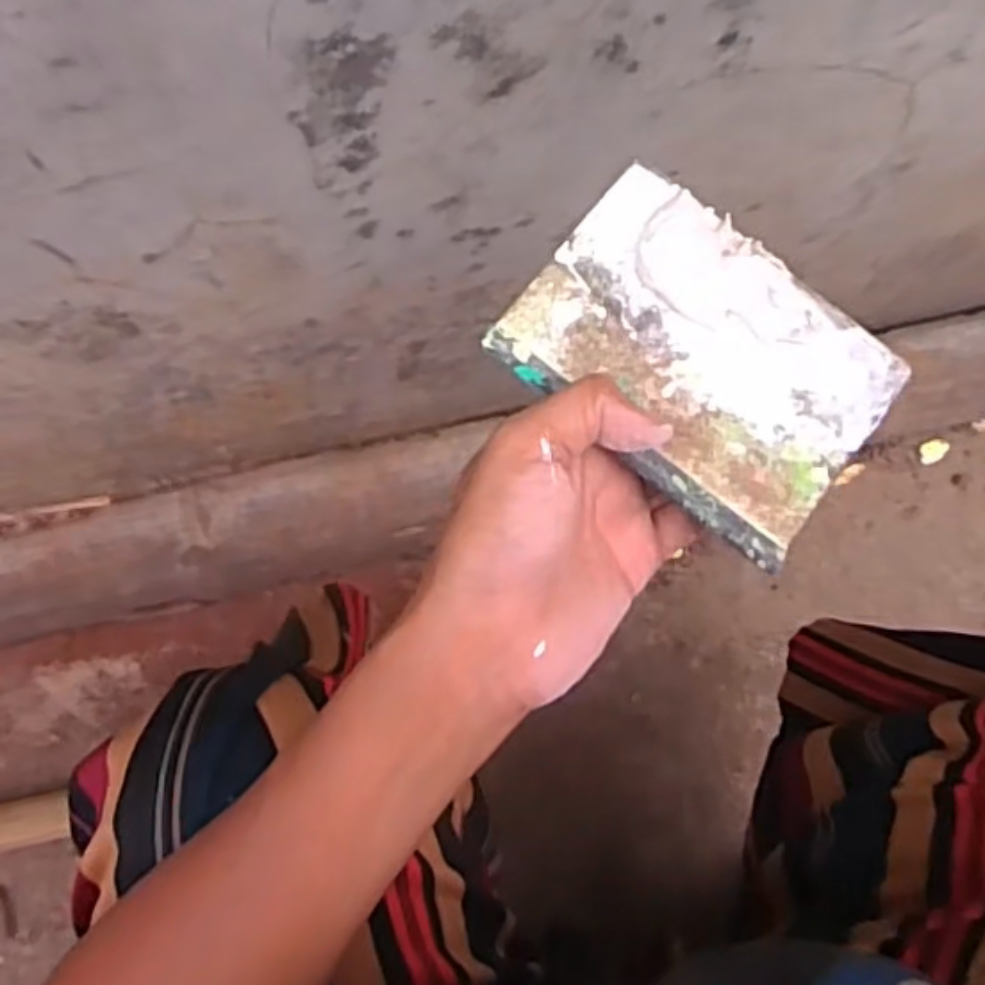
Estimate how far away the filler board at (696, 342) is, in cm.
33.2
